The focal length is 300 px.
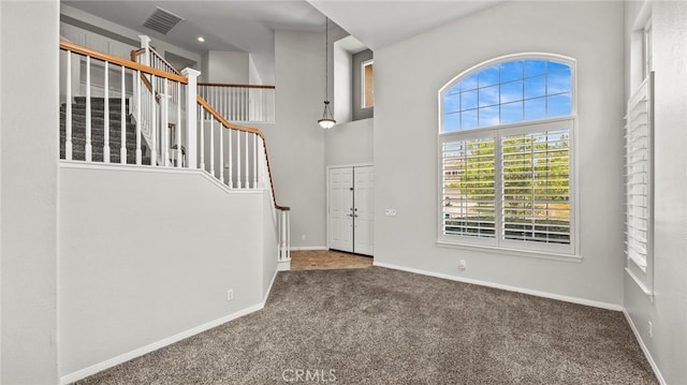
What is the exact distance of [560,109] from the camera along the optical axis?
148 inches

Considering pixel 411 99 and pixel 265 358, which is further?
pixel 411 99

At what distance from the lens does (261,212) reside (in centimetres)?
352

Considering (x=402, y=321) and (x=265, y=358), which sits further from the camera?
(x=402, y=321)

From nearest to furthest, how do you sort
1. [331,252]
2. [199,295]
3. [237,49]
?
[199,295]
[331,252]
[237,49]

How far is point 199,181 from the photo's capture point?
9.45ft

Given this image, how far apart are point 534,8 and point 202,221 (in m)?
4.86

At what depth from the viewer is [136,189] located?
2.45 m

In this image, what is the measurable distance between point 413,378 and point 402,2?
4.54m

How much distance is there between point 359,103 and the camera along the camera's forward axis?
7309 mm

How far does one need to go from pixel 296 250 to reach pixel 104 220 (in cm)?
503

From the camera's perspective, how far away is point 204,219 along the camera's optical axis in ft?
9.57

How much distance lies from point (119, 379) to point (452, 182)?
14.5 feet

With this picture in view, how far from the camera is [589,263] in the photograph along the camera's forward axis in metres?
3.53

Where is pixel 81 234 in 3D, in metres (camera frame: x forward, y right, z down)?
(2.17, -1.93, 0.31)

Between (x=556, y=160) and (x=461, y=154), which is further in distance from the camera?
(x=461, y=154)

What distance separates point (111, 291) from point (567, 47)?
5468 mm

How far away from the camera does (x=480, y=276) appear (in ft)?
14.3

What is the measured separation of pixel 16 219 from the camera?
163 cm

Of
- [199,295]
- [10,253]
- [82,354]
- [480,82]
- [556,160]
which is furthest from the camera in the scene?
[480,82]

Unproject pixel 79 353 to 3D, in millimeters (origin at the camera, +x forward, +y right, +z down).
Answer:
(2174, -1938, 1184)

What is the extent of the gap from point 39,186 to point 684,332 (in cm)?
387

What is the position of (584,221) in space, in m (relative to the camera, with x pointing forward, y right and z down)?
(3.57, 2.91, 0.35)
